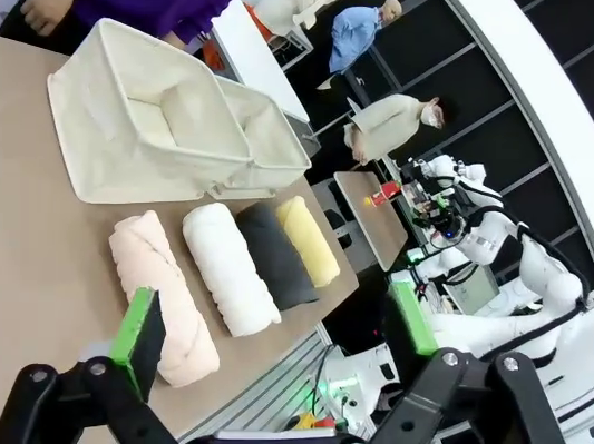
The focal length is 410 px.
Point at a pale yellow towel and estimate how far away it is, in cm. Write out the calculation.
Position in the image: (295, 218)
Edge pixels: (286, 201), (330, 281)
Size in the image = √((330 - 286)² + (281 - 201)²) = 91 px
Physical size ≈ 21.0 cm
Depth = focal length · physical size / size in the image = 410 · 21.0 / 91 = 94.6 cm
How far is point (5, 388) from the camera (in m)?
0.283
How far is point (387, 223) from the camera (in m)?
2.510
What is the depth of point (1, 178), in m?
0.400
